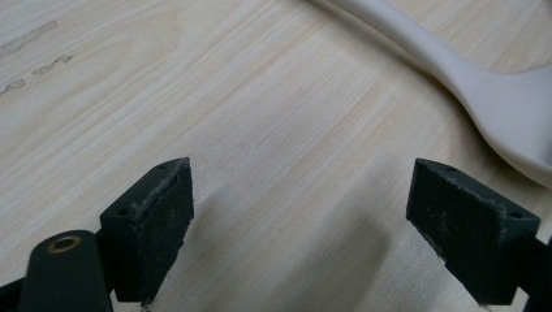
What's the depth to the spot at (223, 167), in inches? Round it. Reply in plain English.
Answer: Relative to the camera, the spot at (223, 167) sits at a depth of 5 inches.
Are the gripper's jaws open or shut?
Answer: The jaws are wide open.
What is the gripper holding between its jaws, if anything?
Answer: Nothing
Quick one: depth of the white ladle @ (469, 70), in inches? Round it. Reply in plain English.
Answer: The scene depth at the white ladle @ (469, 70) is 6 inches.
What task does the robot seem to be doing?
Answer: It seems to be reaching toward a pale spoon-like utensil on a table, perhaps to pick it up.
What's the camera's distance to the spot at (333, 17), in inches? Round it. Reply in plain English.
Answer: The camera is separated from the spot at (333, 17) by 6 inches.
